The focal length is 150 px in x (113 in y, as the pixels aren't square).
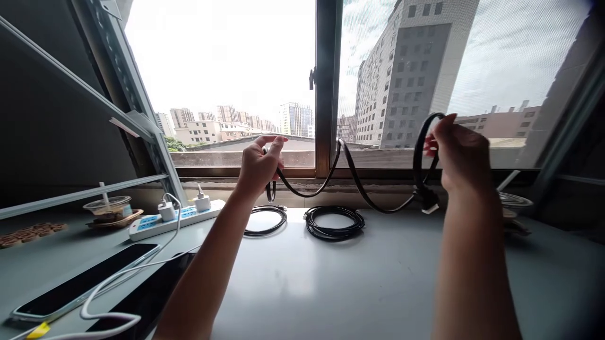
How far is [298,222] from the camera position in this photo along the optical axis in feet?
1.395

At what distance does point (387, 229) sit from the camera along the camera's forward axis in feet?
1.295

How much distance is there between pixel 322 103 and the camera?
0.453 m

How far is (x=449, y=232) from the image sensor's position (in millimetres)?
175

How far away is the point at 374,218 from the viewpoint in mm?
428

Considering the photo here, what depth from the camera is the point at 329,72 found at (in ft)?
1.378

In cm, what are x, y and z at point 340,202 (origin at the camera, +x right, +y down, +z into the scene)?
(14.0, 15.3, 53.8)

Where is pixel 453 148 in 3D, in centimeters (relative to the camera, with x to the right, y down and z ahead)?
(17.2, -3.3, 16.8)

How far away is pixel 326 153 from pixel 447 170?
355 millimetres

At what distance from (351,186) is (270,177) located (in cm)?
40.8

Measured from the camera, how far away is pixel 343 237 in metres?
0.370

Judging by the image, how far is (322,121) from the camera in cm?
47.0

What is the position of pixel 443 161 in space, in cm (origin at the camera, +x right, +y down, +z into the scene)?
(16.8, -1.5, 17.7)

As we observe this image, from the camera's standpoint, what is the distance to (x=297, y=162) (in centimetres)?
59.1

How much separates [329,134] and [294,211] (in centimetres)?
35.9
